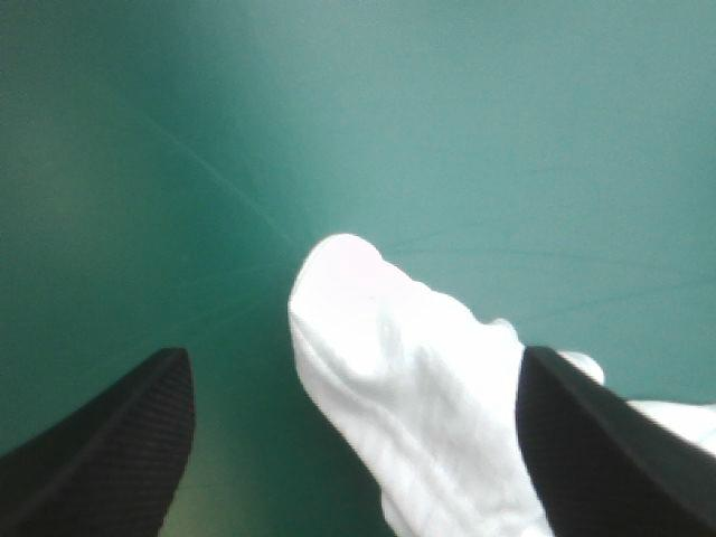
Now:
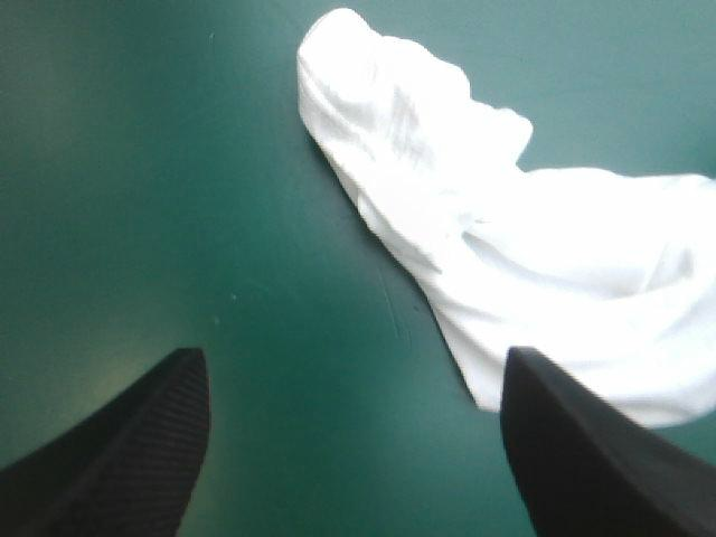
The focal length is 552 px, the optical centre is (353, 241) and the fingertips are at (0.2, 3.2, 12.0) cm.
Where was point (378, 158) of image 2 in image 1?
[406, 446]
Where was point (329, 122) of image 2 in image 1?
[336, 394]
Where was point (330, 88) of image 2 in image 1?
[335, 354]
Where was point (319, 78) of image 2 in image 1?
[320, 341]
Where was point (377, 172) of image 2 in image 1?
[407, 467]
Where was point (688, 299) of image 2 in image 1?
out of view
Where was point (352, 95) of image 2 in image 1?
[364, 362]
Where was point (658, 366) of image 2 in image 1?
out of view
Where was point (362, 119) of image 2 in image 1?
[379, 395]
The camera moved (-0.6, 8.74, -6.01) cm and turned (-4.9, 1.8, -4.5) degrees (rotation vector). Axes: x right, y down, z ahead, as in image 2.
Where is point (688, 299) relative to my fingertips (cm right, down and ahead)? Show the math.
Same point in image 1: out of view, so can't triangulate
Depth ≈ 27.0 cm
Right of the camera ≈ 16.2 cm
Down from the camera ≈ 2.8 cm
From the fingertips = (right, down, depth) - fingertips = (16.2, 2.8, 27.0) - (0.2, 3.2, 12.0) = (16.0, -0.4, 15.0) cm
Between the fingers? no
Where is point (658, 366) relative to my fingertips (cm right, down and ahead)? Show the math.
Same point in image 1: out of view, so can't triangulate
Depth ≈ 26.7 cm
Right of the camera ≈ 14.6 cm
Down from the camera ≈ 6.0 cm
From the fingertips = (right, down, depth) - fingertips = (14.6, 6.0, 26.7) - (0.2, 3.2, 12.0) = (14.4, 2.8, 14.7) cm
Between the fingers? no
